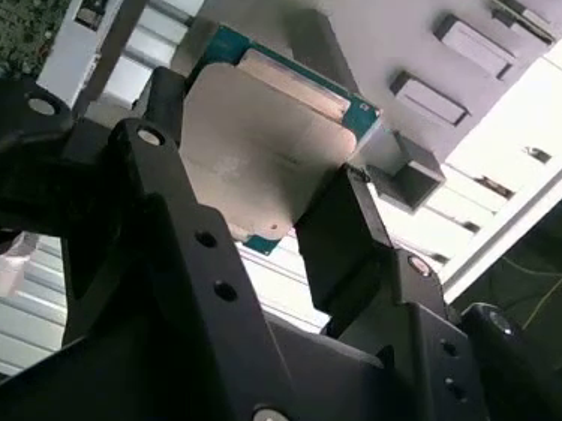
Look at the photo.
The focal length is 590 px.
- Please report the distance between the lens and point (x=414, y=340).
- 96 mm.
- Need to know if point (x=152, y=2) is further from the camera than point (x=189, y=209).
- Yes.
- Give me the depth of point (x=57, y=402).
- 62 mm.
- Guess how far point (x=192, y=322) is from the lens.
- 71 mm.
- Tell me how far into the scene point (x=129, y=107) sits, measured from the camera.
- 424 mm.
